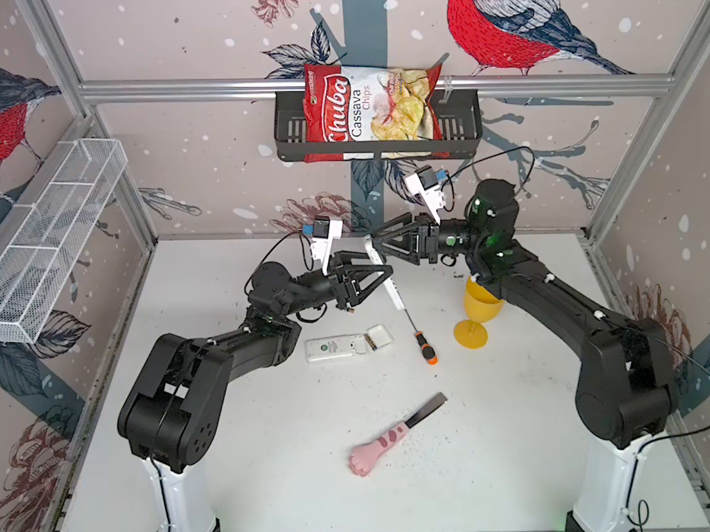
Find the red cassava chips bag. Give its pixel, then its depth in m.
(352, 113), 0.888 m
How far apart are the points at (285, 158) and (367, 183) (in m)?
0.294
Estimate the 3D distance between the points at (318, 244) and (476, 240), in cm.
24.8
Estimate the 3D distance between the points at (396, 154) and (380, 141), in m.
0.040
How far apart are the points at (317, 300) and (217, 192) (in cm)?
55.9
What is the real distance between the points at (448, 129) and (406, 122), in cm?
11.4
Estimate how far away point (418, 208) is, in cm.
122.8
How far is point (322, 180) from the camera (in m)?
1.159
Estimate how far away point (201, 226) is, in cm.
125.6
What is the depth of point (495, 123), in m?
1.047
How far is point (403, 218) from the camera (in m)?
0.796
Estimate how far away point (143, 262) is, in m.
1.254
